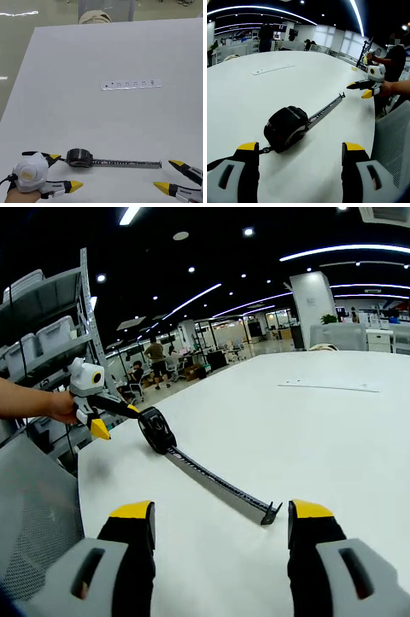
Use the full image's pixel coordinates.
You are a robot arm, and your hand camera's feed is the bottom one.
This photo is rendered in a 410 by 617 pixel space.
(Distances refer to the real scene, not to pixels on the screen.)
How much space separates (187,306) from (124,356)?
2.629m

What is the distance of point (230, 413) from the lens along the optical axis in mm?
421

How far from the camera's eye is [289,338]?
16.481ft

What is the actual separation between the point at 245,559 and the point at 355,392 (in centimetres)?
41.3

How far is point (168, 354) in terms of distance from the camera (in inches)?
223.34

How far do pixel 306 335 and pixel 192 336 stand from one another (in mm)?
3539

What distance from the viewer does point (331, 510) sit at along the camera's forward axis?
12.7 centimetres

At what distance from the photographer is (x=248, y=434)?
31.3 centimetres

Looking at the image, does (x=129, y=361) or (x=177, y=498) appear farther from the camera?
(x=129, y=361)

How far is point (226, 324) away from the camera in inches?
212.15

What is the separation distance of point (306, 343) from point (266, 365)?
4.860 m

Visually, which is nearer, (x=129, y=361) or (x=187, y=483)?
(x=187, y=483)

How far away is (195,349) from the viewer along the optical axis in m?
5.545

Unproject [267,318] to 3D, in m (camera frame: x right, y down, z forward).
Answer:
(1.991, -3.114, 5.132)

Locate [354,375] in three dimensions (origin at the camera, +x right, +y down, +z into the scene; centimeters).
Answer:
(43.6, -11.4, 39.3)

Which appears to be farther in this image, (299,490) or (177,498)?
(177,498)

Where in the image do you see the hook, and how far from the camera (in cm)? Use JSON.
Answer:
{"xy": [271, 513], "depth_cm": 14.6}

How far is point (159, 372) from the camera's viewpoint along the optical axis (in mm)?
5502
